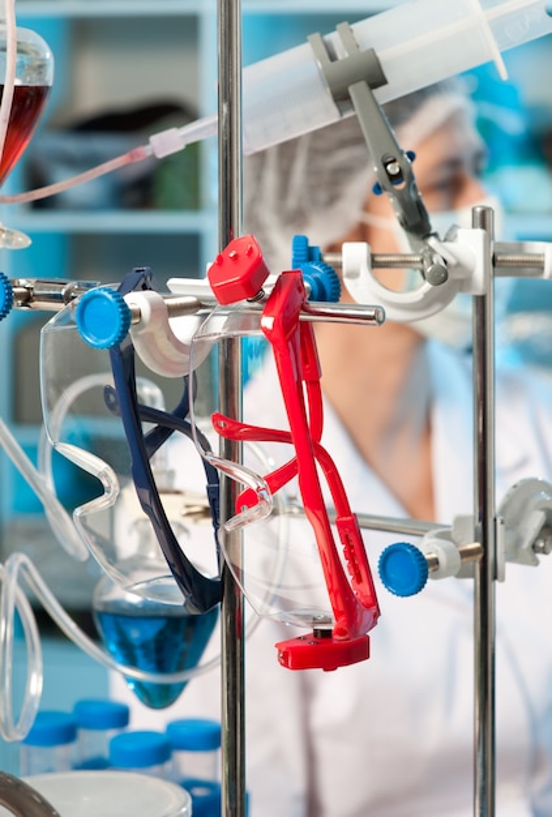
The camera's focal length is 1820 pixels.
1. Need depth of the clear safety goggles seen at (132,466) from the camera. Give it in cm. Just the number.
87.9
2. Tell me the distance between the bottle with blue cap seen at (98,730) and the blue bottle cap seen at (138,749). Give it in cm. Just the number.
8.8
3. Can you tell how far the hair net seen at (330,174) is from the camera? Give it in cm. Just the number.
179.3
4. Please tell me the depth of pixel (103,338) as seen from the camera. Give it in cm. Just the number.
82.7
5. How far away from the viewer does the blue bottle cap seen at (138,749) sit? Give it in cm. Just the number.
113.9
6. How far from the camera would you say the metal clamp jaw seen at (373,127) is? Give it in cm. Just the number.
99.7
